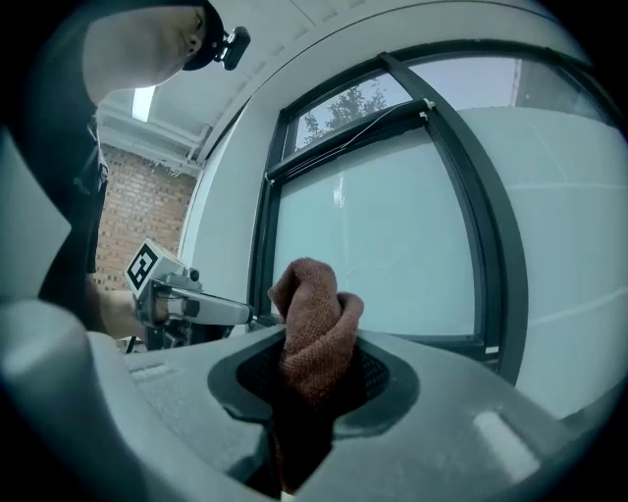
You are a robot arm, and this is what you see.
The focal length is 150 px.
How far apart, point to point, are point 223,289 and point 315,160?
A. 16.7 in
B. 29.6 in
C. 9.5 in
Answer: B. 29.6 in
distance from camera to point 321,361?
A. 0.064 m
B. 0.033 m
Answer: A. 0.064 m
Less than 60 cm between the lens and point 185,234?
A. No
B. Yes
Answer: A. No
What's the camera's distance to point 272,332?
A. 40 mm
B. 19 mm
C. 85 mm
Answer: C. 85 mm
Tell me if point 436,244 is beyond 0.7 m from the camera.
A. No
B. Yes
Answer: A. No
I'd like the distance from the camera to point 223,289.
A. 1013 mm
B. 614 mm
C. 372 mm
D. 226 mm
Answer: B. 614 mm
